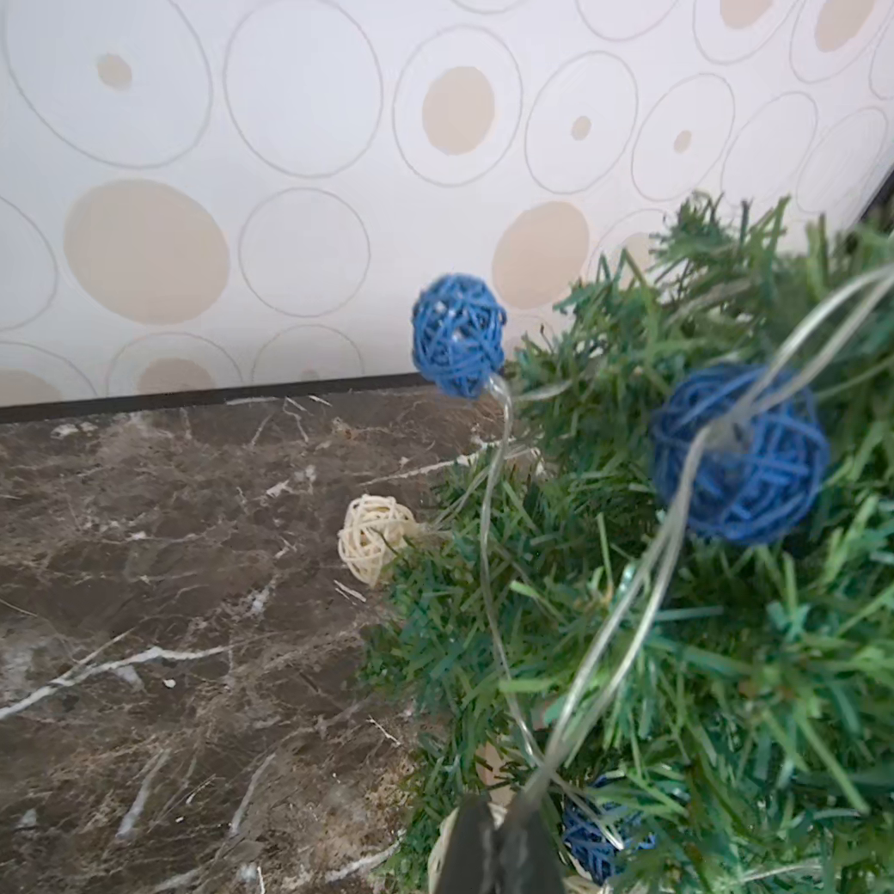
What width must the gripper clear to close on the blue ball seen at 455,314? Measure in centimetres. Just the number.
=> 2.1
